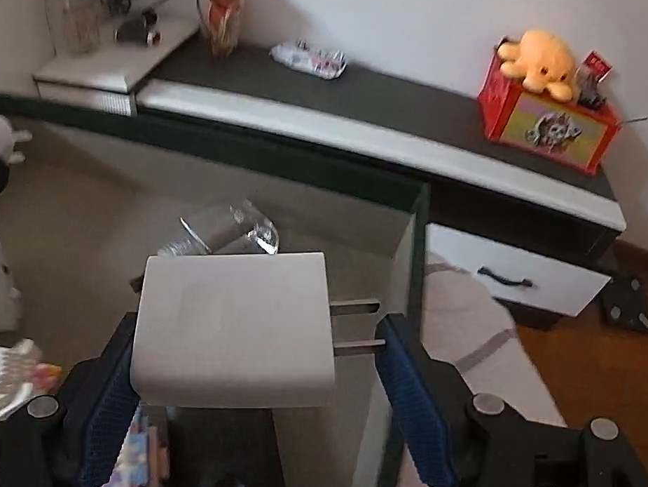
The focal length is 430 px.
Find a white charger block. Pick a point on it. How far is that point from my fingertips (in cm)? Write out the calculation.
Where the fingertips would meet: pixel (264, 332), depth ≈ 12.9 cm
White charger block: pixel (236, 332), depth ≈ 10.1 cm
Ahead = object depth − fingertip depth = 10.1 − 12.9 = -2.8 cm
Right of the fingertips ≈ -0.7 cm
Down from the fingertips ≈ -0.8 cm
Distance = √(ahead² + right² + down²) = √((-2.8)² + (-0.7)² + (-0.8)²) = 3.0 cm
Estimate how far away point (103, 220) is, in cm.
23.7
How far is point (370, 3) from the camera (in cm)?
96.3
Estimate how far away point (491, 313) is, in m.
0.21
